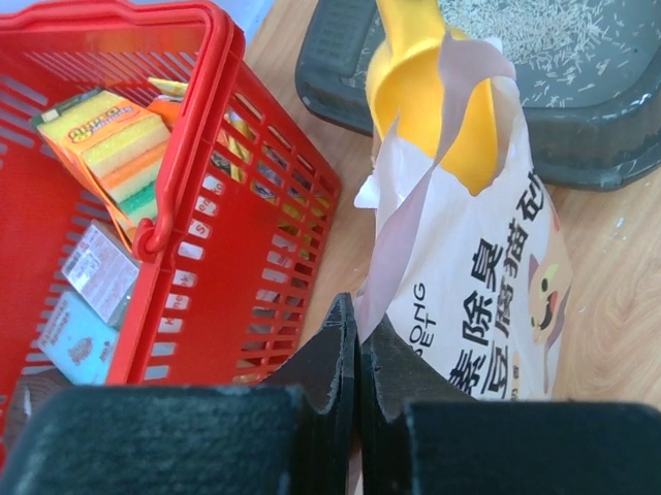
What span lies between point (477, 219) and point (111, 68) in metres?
0.353

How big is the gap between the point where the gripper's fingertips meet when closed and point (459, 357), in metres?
0.069

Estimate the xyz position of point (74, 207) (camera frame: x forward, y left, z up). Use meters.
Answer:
(0.509, 0.280, 0.044)

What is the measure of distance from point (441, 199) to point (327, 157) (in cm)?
34.2

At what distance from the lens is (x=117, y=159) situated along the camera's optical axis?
37.5 centimetres

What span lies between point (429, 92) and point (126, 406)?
0.194m

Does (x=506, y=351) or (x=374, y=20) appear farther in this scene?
(x=374, y=20)

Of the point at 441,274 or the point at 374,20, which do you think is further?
the point at 374,20

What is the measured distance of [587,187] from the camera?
31.3 cm

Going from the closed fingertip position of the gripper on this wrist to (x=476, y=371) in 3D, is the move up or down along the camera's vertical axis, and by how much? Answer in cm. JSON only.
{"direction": "down", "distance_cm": 3.9}

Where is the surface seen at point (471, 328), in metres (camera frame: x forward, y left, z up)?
(0.198, -0.064, -0.037)

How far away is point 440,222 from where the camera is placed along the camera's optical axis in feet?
0.583

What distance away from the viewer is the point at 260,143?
1.100ft

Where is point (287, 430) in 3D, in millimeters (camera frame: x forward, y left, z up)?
(33, 3, -14)

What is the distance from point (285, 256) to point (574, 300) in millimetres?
250

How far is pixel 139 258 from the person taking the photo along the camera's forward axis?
25.1 centimetres

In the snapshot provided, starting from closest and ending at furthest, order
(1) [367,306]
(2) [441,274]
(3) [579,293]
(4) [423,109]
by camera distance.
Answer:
(1) [367,306] → (2) [441,274] → (4) [423,109] → (3) [579,293]

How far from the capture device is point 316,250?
45.2 cm

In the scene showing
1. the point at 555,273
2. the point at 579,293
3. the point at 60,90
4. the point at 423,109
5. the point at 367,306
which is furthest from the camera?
the point at 60,90

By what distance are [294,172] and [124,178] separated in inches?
5.50

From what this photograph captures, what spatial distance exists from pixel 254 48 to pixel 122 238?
31.0 cm

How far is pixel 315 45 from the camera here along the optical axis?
446mm

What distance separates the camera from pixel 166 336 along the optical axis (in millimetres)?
293

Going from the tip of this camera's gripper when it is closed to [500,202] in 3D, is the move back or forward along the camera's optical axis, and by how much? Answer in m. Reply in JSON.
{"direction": "forward", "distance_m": 0.065}

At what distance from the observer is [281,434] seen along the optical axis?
3.3cm

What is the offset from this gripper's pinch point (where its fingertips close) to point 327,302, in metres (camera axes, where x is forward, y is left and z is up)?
(0.319, 0.011, -0.039)

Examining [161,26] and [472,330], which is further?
[161,26]
